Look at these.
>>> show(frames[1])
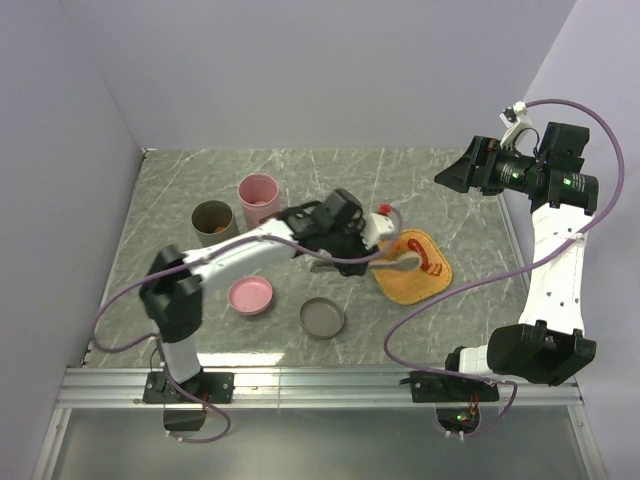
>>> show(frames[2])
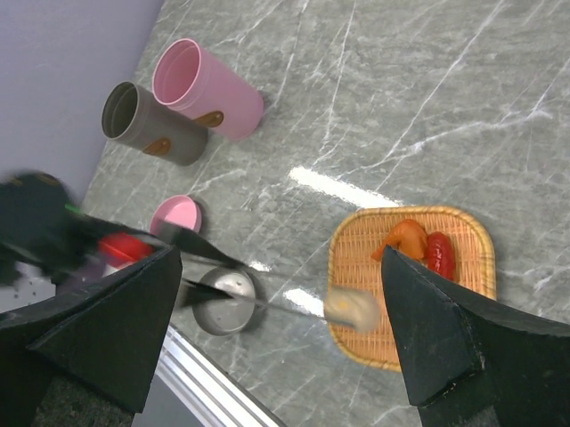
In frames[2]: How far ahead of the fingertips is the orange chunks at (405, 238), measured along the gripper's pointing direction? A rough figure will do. 7 inches
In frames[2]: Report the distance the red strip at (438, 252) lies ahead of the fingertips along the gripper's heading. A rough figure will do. 6 inches
